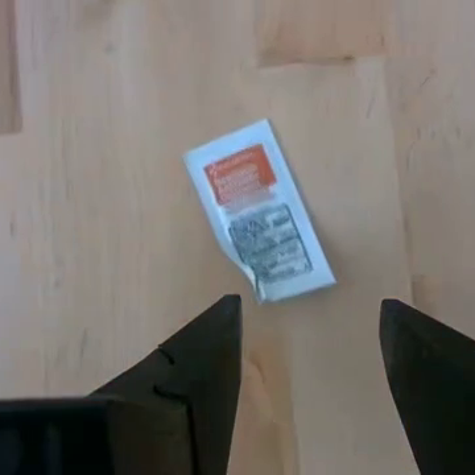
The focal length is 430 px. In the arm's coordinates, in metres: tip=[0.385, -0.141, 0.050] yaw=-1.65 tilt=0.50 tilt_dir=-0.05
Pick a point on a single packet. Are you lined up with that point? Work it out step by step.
Single packet: pixel (256, 209)
Where the gripper would land: (309, 313)
Offset right in the picture ≈ -0.018 m
Offset up in the picture ≈ 0.035 m
Picture right, in the arm's axes = (cos(yaw), sin(yaw)) = (cos(-1.65), sin(-1.65)) = (-0.079, -0.997)
Picture up, in the arm's axes = (-sin(yaw), cos(yaw)) = (0.997, -0.079)
Move = offset right × picture right + offset up × picture up = -0.018 × (-0.079, -0.997) + 0.035 × (0.997, -0.079) = (0.036, 0.015) m
Target = tip + move = (0.385, -0.141) + (0.036, 0.015) = (0.421, -0.126) m
Distance to move = √(0.036² + 0.015²) = 0.039 m
Lined up (within 0.02 m)? 0.039 ≥ 0.02, so no
